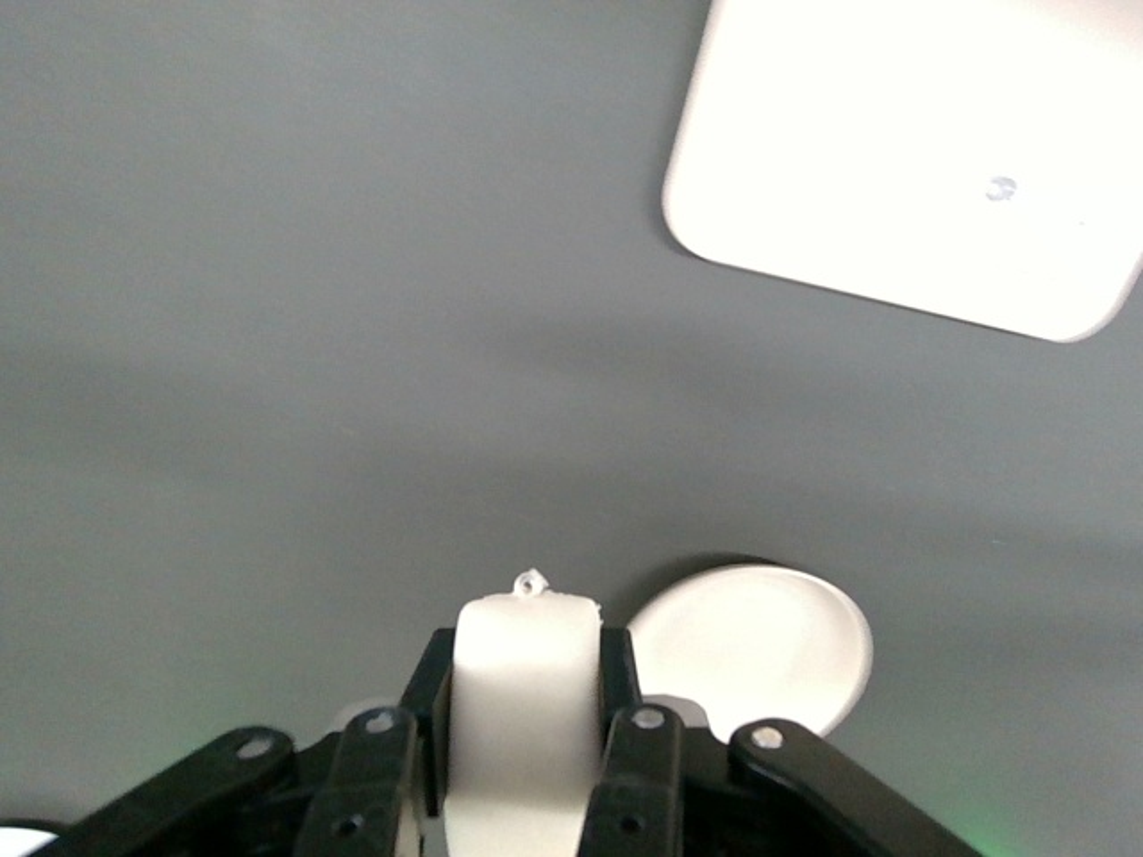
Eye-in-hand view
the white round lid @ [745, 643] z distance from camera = 53.6 centimeters
